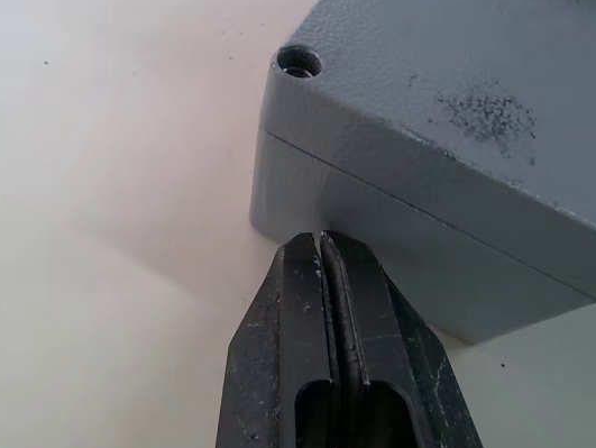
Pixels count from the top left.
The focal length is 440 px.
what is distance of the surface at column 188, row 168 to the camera approx. 4.9 inches
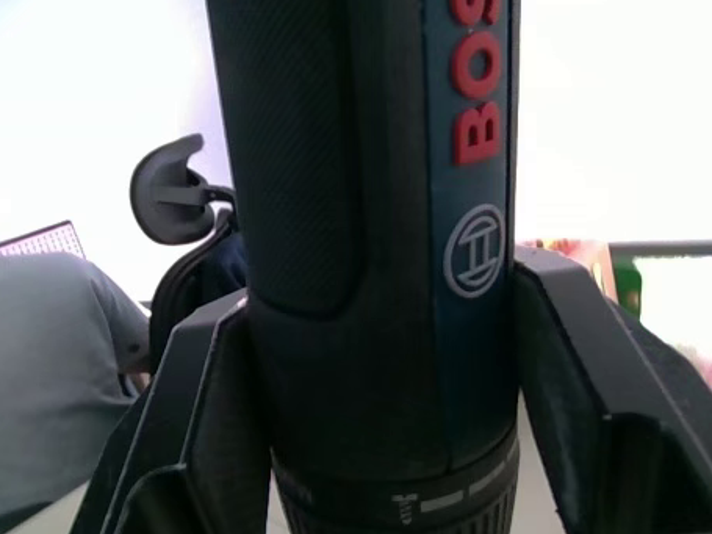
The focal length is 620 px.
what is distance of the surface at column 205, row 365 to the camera approx. 2.8 inches
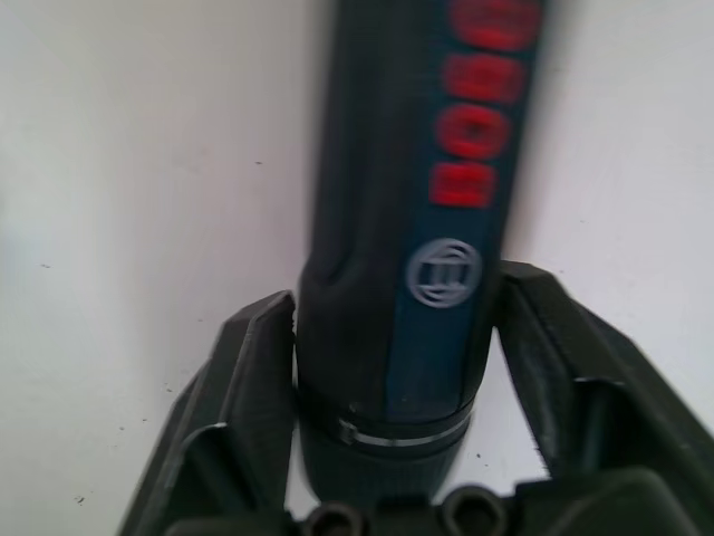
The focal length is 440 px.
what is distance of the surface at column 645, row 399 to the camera approx. 2.4 inches
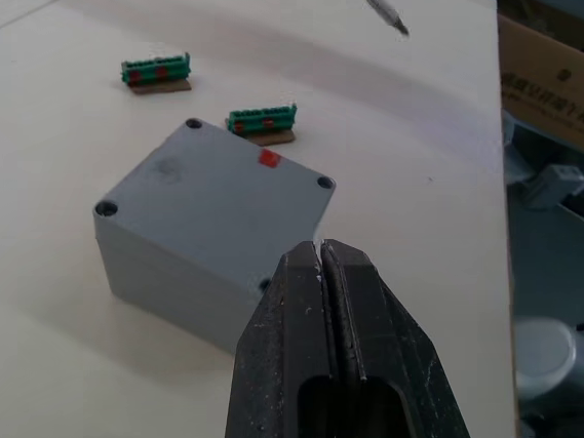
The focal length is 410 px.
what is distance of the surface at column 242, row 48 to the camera approx. 13.6 inches
